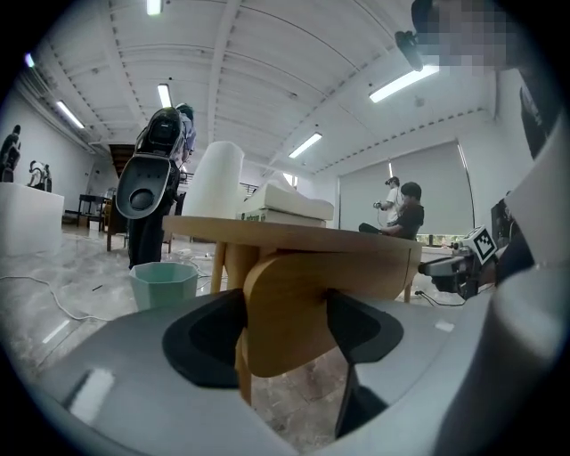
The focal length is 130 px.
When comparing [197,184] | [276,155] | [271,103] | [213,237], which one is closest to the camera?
[213,237]

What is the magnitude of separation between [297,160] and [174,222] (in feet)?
15.822

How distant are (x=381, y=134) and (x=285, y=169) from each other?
315.2 centimetres

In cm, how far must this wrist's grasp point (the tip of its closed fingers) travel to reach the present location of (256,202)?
19.5

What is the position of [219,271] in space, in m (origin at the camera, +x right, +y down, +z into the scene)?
(-0.216, 0.154, 0.412)

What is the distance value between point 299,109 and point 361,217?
10.535 feet

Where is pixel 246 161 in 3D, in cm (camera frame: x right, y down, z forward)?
(-124.2, -209.7, 407.8)

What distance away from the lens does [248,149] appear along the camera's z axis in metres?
3.803

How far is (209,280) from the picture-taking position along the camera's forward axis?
1.017 m

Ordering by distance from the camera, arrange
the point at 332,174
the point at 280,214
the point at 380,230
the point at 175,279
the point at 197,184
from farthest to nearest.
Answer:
1. the point at 332,174
2. the point at 380,230
3. the point at 175,279
4. the point at 280,214
5. the point at 197,184

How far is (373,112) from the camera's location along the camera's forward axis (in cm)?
190.4

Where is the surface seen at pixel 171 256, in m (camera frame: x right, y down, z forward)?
(-1.501, 0.421, 1.459)

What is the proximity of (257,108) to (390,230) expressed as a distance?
3190 millimetres

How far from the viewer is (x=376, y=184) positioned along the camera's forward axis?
321.2 cm

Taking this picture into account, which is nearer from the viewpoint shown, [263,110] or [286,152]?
[263,110]

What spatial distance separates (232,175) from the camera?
6.36 inches

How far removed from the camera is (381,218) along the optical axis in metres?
3.061

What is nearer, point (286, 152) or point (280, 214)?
point (280, 214)

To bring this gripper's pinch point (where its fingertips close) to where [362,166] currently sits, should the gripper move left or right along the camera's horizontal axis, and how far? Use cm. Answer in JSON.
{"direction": "right", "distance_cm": 227.5}

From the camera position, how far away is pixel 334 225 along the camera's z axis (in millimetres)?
4286

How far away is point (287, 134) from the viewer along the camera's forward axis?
304.4 centimetres

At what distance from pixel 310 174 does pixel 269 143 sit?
86.52 inches

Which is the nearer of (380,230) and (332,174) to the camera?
(380,230)

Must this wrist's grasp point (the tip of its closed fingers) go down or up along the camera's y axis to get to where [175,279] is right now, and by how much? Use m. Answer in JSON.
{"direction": "down", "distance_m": 0.162}

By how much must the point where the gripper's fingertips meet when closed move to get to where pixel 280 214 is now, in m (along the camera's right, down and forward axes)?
(-0.016, -0.075, 0.142)

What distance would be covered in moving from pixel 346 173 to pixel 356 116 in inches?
77.21

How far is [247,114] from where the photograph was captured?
240.1 centimetres
